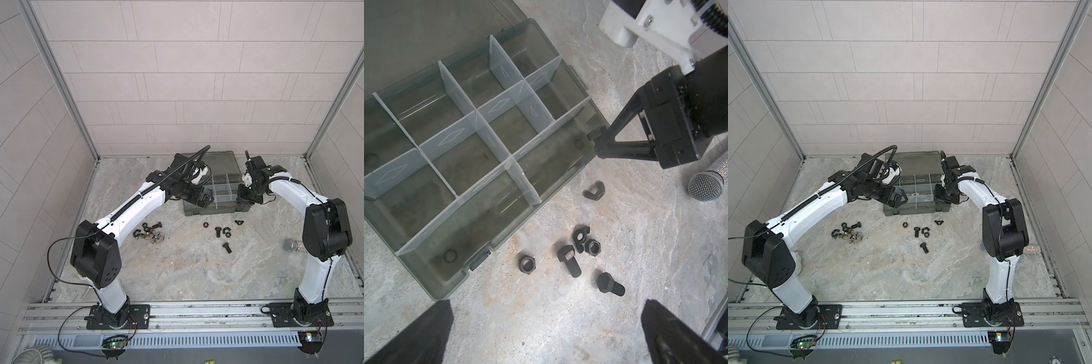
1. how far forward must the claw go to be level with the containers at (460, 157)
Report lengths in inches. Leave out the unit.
8.0
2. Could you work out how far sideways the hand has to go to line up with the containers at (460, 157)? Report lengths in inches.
left by 4.4
